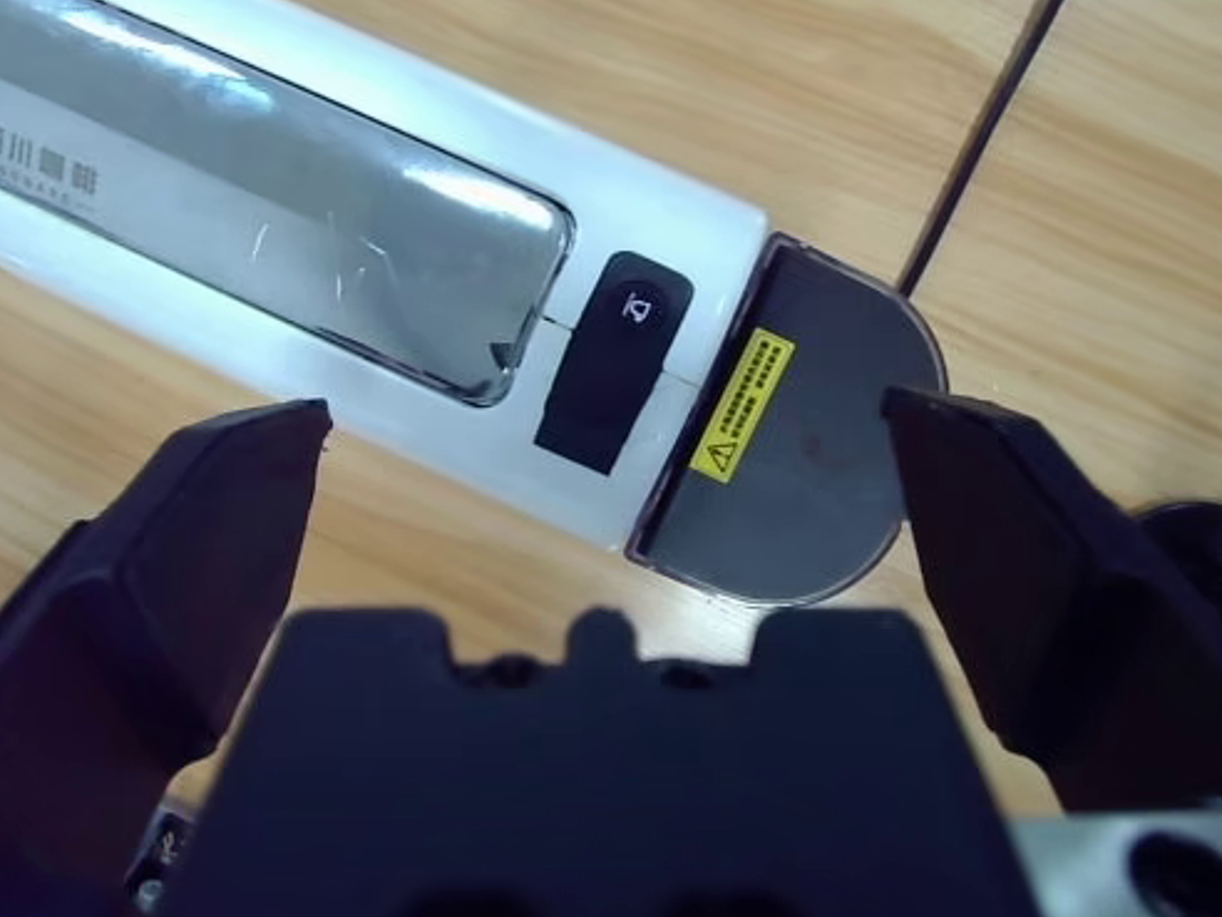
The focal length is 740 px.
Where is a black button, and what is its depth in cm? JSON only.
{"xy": [617, 359], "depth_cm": 16.2}
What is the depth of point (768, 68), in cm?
36.7
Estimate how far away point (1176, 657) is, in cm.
6.7
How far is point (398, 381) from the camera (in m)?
0.173
